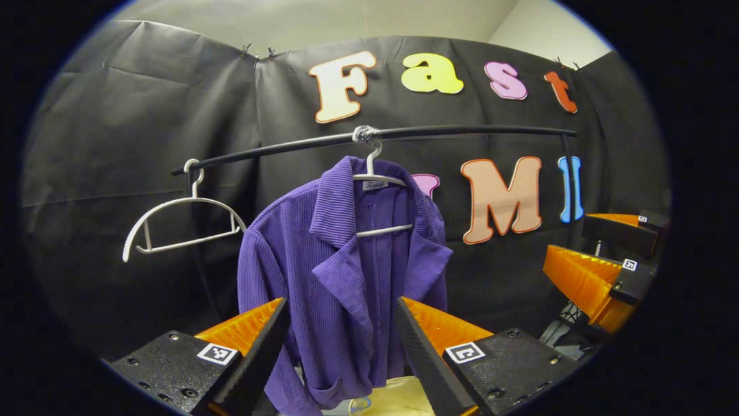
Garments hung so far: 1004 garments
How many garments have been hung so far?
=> 1004 garments
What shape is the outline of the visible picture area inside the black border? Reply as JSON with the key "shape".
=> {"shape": "oval"}
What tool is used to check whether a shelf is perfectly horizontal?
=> A spirit level
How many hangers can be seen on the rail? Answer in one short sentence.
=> There are two hangers on the rail.
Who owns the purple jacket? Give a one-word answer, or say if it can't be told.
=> Unknown
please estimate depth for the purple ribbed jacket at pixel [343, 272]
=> ~23.6 cm.
